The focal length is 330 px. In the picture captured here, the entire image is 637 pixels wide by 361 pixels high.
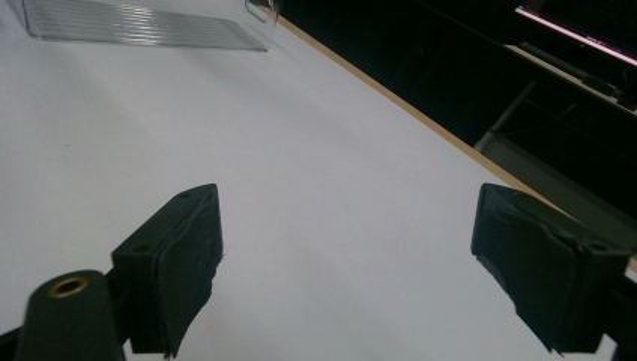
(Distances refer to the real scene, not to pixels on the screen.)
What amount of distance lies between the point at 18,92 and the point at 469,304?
33.2cm

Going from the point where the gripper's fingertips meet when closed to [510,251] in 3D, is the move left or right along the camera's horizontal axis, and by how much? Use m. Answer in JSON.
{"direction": "right", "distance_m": 0.040}

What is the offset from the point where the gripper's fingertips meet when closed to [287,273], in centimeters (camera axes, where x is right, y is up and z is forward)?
(-2.6, -4.6, 7.3)

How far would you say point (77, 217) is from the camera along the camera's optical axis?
165 millimetres

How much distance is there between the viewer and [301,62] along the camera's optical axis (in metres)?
0.457

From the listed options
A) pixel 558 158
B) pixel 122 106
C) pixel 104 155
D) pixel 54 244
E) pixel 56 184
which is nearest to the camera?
pixel 54 244

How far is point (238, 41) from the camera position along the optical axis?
41.6 centimetres

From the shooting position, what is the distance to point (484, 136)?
159.3 centimetres

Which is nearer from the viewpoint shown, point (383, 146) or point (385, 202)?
point (385, 202)

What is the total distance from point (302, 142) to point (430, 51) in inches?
56.02

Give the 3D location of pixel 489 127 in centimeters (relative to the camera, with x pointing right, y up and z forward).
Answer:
(82.6, 25.7, 157.0)

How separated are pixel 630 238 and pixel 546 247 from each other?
1.800 meters

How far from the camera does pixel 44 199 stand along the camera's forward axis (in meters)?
0.166

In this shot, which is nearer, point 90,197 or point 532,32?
point 90,197

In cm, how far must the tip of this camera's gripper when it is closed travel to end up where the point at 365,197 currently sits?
15.8

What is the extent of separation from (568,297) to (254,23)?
17.45 inches

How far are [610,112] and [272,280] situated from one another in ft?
3.636

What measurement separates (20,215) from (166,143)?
93 millimetres

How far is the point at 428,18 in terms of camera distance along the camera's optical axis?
1.092 meters

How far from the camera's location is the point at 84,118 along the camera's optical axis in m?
0.219

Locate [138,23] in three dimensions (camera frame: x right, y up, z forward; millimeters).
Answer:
(-195, 171, 353)

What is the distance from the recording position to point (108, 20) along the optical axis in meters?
0.331

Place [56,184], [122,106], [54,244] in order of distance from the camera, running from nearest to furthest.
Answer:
[54,244], [56,184], [122,106]

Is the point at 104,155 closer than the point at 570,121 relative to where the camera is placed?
Yes

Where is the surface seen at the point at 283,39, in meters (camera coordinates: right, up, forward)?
(-0.054, 0.218, 0.506)

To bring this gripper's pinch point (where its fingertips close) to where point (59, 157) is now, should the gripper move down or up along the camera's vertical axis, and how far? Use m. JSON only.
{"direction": "up", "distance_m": 0.020}

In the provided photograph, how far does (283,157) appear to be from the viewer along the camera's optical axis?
269 mm
